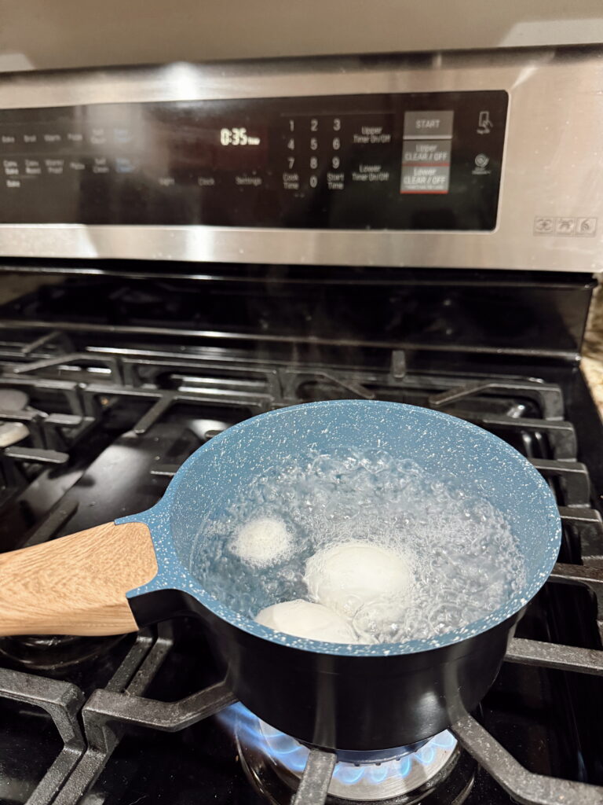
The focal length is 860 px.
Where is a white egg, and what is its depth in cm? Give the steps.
Location: (357, 575)
Opposite edges: (304, 578), (411, 573)
Apparent size = √((411 - 304)² + (578 - 573)²) = 107 px
Actual size ≈ 5.5 cm
Distance = focal length × actual size / apparent size = 860 × 5.5 / 107 = 44.2 cm
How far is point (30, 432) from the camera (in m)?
0.639
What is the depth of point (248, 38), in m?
0.591
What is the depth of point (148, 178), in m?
0.659
